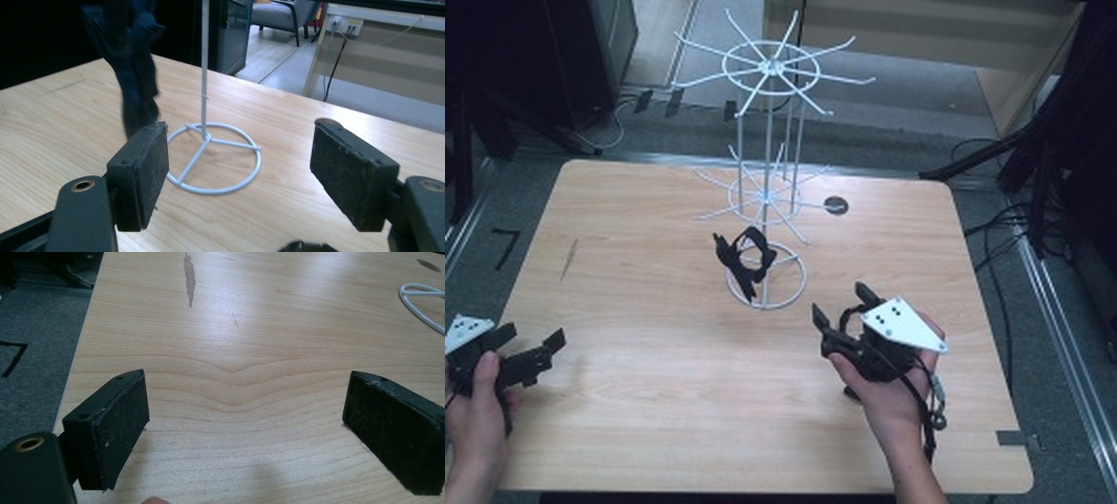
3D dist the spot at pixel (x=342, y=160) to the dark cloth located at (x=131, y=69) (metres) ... 0.162
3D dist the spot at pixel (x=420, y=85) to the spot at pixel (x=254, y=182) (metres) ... 1.453
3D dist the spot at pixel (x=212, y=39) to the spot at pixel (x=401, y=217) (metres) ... 1.523
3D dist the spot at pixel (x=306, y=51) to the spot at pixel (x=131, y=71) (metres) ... 3.085
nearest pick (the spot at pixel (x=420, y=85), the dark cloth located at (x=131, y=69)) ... dark cloth located at (x=131, y=69)
